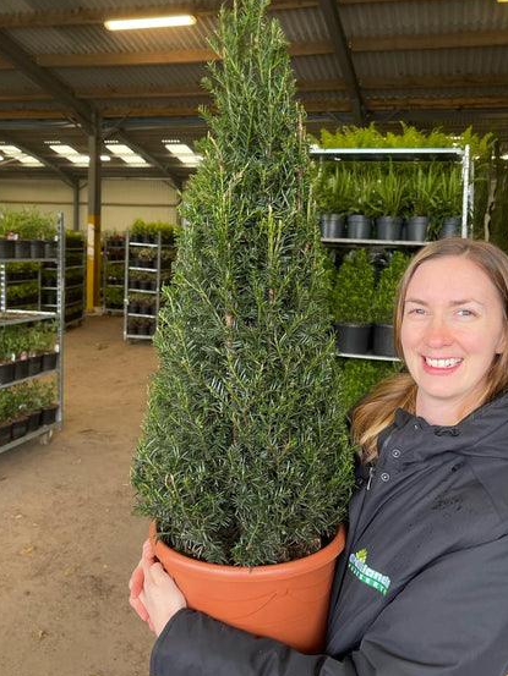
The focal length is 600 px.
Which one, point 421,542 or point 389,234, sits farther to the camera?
point 389,234

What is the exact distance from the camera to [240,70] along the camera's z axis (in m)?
0.93

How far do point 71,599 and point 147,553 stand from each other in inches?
87.9

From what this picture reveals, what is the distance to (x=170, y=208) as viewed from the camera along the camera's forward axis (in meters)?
22.0

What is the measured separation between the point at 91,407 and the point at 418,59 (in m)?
7.18

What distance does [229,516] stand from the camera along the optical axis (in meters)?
1.00

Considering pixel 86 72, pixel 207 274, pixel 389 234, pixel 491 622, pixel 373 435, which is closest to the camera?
pixel 491 622

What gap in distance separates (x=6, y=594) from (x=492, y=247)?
289 centimetres

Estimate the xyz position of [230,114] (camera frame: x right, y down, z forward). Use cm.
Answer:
(-4, -36, 93)

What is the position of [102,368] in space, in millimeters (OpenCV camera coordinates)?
(-2028, 404, 8031)

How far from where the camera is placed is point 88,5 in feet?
26.7

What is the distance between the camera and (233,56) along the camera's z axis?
0.94m

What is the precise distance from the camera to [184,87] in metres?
10.7

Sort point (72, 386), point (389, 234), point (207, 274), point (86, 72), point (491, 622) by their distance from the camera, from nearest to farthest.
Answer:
point (491, 622), point (207, 274), point (389, 234), point (72, 386), point (86, 72)

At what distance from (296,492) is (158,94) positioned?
11.3m

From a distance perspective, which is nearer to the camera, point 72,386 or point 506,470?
point 506,470

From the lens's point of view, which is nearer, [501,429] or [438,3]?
[501,429]

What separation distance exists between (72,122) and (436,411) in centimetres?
1348

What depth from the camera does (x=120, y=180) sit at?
22.1 m

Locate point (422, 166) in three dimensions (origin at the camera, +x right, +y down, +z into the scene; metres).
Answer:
(1.15, -1.17, 4.02)

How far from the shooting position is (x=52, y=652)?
2.59 metres

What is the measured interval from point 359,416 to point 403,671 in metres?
0.55

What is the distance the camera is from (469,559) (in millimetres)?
798
